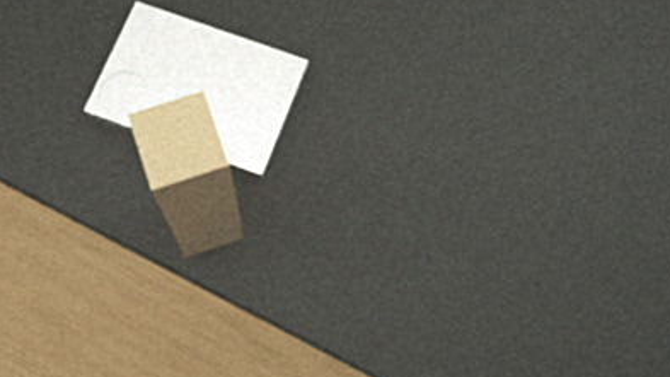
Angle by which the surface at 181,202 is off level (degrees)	90
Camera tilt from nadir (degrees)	18
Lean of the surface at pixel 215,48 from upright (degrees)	90
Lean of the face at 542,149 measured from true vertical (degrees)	90
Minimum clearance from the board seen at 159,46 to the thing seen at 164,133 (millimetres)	14
